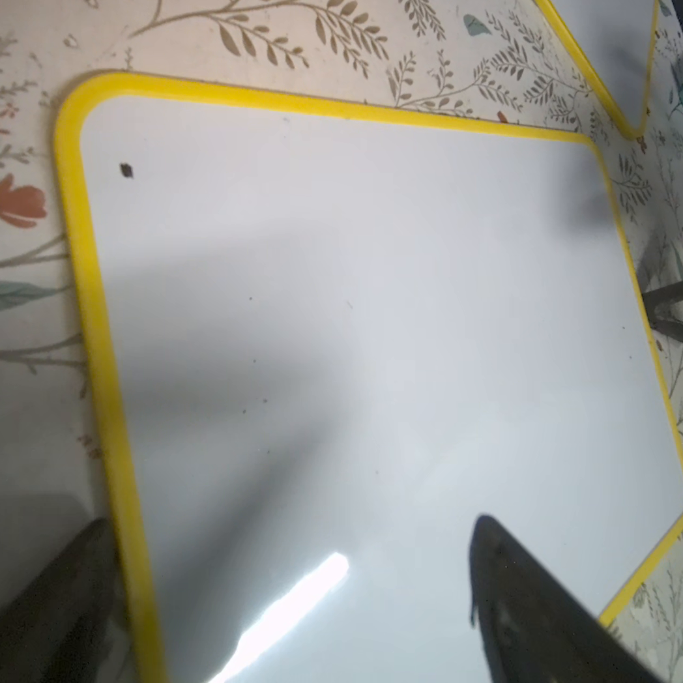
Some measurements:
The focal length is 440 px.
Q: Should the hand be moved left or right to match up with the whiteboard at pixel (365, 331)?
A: Right
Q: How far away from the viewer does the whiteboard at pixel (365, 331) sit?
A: 0.148 m
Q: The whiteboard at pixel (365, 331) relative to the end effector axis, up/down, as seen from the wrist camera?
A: 0.010 m up
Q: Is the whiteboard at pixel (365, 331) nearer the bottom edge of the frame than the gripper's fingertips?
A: No
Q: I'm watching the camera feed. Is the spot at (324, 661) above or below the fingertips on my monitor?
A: Below
